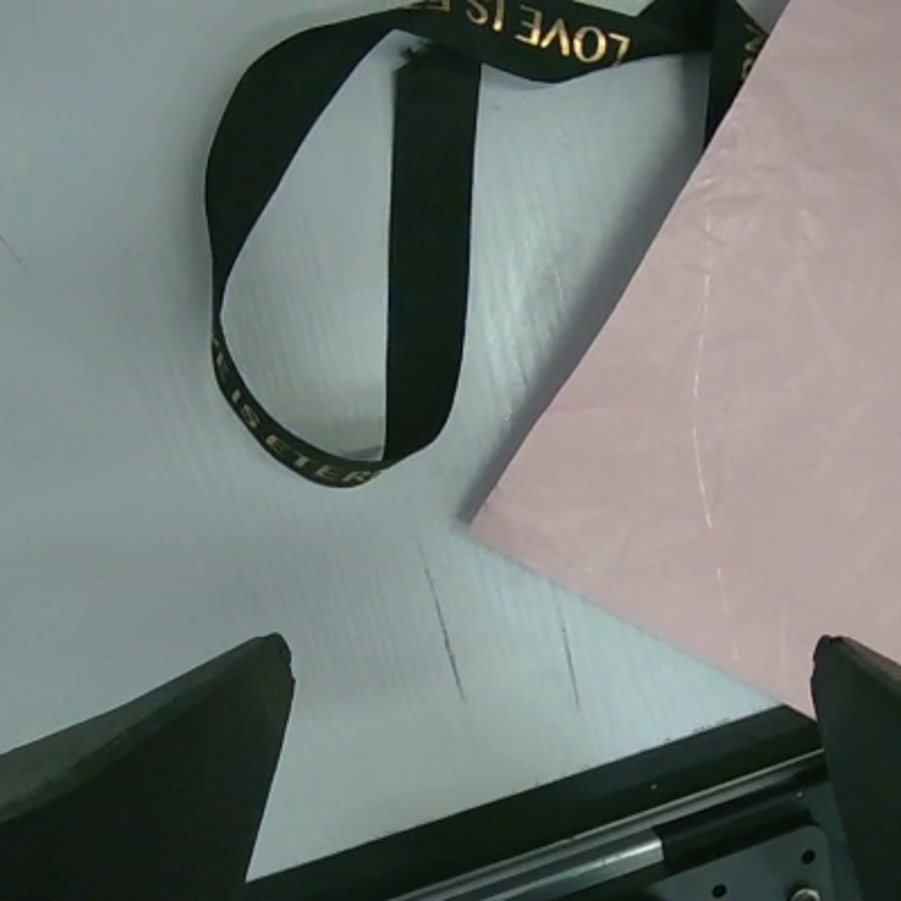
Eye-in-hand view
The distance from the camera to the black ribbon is 0.240 metres.
